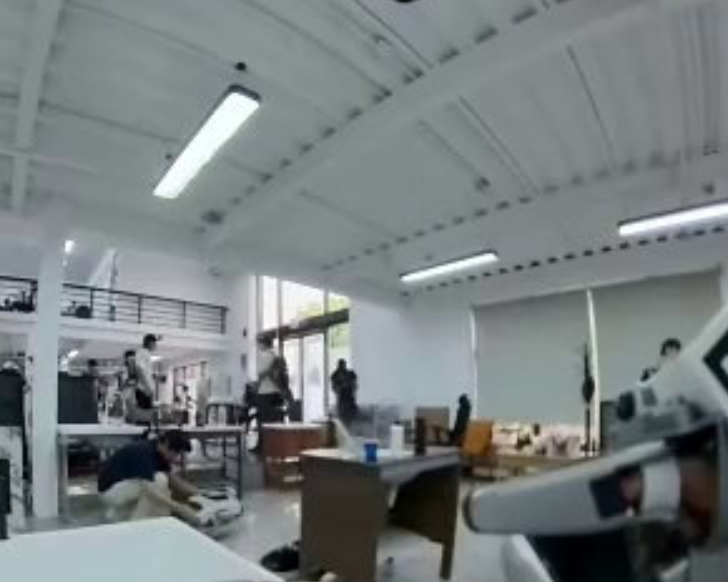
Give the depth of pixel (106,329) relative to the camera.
Somewhere near 440.5 cm.
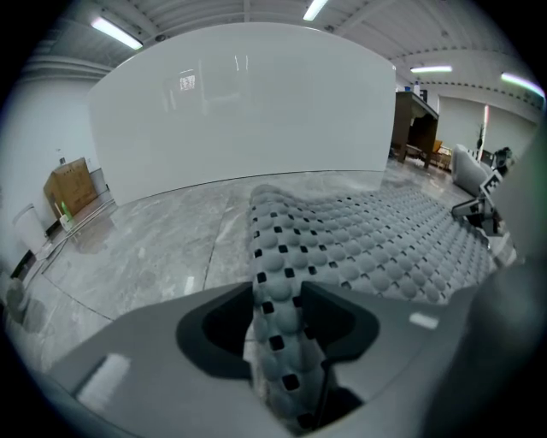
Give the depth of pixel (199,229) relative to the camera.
Somewhere near 21.3 cm.
